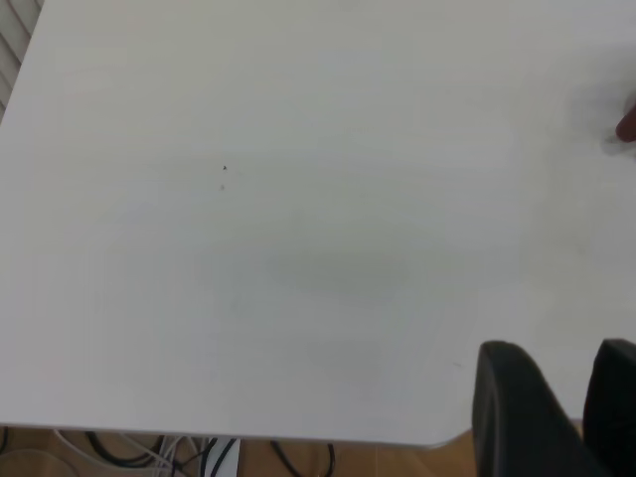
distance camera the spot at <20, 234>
It's roughly 51.6 cm from the lens.
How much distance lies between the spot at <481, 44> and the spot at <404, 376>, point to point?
They're about 35.2 cm apart.
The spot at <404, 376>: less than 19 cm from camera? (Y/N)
N.
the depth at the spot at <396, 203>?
Depth: 52.8 cm.
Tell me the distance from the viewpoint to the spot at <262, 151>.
About 55.4 cm from the camera.
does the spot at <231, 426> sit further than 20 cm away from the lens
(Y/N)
Y.
